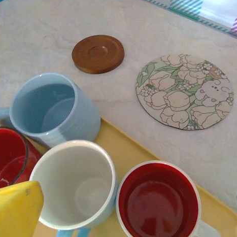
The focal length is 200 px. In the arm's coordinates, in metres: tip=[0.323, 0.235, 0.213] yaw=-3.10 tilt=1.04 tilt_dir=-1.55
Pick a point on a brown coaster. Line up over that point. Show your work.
Brown coaster: at (98, 54)
Where the gripper would land: (137, 226)
Gap right in the image ~ -0.081 m
Gap up in the image ~ 0.320 m
Image right, in the arm's axes = (cos(yaw), sin(yaw)) = (cos(-3.10), sin(-3.10)) = (-0.999, -0.042)
Image up, in the arm's axes = (-sin(yaw), cos(yaw)) = (0.042, -0.999)
Move = gap right * image right + gap up * image up = -0.081 * (-0.999, -0.042) + 0.320 * (0.042, -0.999) = (0.094, -0.316) m
Goal = tip + move = (0.323, 0.235) + (0.094, -0.316) = (0.417, -0.081) m
Distance to move = sqrt(0.094**2 + (-0.316)**2) = 0.330 m
Already lined up (within 0.02 m)? 0.330 >= 0.02, so no
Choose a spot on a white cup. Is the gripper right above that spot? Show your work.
White cup: at (72, 182)
Where the gripper would land: (137, 226)
Gap right in the image ~ -0.085 m
Gap up in the image ~ 0.051 m
Image right, in the arm's axes = (cos(yaw), sin(yaw)) = (cos(-3.10), sin(-3.10)) = (-0.999, -0.042)
Image up, in the arm's axes = (-sin(yaw), cos(yaw)) = (0.042, -0.999)
Move = gap right * image right + gap up * image up = -0.085 * (-0.999, -0.042) + 0.051 * (0.042, -0.999) = (0.087, -0.047) m
Goal = tip + move = (0.323, 0.235) + (0.087, -0.047) = (0.410, 0.188) m
Distance to move = sqrt(0.087**2 + (-0.047)**2) = 0.099 m
Lined up (within 0.02 m)? 0.099 >= 0.02, so no
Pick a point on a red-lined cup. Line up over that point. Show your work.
Red-lined cup: at (157, 199)
Where the gripper would land: (137, 226)
Gap right in the image ~ 0.027 m
Gap up in the image ~ 0.032 m
Image right, in the arm's axes = (cos(yaw), sin(yaw)) = (cos(-3.10), sin(-3.10)) = (-0.999, -0.042)
Image up, in the arm's axes = (-sin(yaw), cos(yaw)) = (0.042, -0.999)
Move = gap right * image right + gap up * image up = 0.027 * (-0.999, -0.042) + 0.032 * (0.042, -0.999) = (-0.026, -0.033) m
Goal = tip + move = (0.323, 0.235) + (-0.026, -0.033) = (0.297, 0.202) m
Distance to move = sqrt((-0.026)**2 + (-0.033)**2) = 0.042 m
Already lined up (within 0.02 m)? 0.042 >= 0.02, so no
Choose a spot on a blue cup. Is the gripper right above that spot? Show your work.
Blue cup: at (51, 107)
Where the gripper would land: (137, 226)
Gap right in the image ~ -0.144 m
Gap up in the image ~ 0.174 m
Image right, in the arm's axes = (cos(yaw), sin(yaw)) = (cos(-3.10), sin(-3.10)) = (-0.999, -0.042)
Image up, in the arm's axes = (-sin(yaw), cos(yaw)) = (0.042, -0.999)
Move = gap right * image right + gap up * image up = -0.144 * (-0.999, -0.042) + 0.174 * (0.042, -0.999) = (0.151, -0.168) m
Goal = tip + move = (0.323, 0.235) + (0.151, -0.168) = (0.474, 0.067) m
Distance to move = sqrt(0.151**2 + (-0.168)**2) = 0.226 m
Lined up (within 0.02 m)? 0.226 >= 0.02, so no
